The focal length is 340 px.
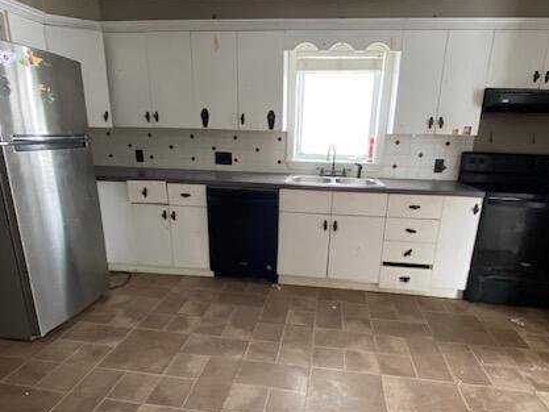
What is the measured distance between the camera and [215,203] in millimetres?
2917

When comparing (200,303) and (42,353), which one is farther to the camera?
(200,303)

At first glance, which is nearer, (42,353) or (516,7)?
(42,353)

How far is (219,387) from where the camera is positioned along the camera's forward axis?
1796 mm

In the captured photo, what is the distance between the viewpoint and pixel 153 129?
3.46 metres

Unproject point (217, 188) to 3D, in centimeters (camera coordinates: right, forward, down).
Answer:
(-47, 289, -13)

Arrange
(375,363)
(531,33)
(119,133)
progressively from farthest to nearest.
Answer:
1. (119,133)
2. (531,33)
3. (375,363)

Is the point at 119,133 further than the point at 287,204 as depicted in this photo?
Yes

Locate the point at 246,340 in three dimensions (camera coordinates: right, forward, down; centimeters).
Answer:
(-18, 222, 91)

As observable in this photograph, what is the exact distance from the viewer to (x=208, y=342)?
2.20 meters

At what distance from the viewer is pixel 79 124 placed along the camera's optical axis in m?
2.46

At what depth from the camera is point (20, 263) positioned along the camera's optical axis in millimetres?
2066

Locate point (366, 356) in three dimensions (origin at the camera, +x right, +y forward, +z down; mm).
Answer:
(592, 2077, 966)

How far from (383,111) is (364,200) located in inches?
36.8

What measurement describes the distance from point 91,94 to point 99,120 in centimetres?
23

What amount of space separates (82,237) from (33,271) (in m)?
0.42

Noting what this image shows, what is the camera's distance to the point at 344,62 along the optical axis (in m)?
3.15

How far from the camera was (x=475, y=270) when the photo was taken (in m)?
2.70

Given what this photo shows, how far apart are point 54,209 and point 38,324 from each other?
74 cm

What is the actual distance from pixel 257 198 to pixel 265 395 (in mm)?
1545

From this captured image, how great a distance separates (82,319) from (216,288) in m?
1.02

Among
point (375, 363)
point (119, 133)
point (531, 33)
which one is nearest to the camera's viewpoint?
point (375, 363)

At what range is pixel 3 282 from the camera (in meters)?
2.11
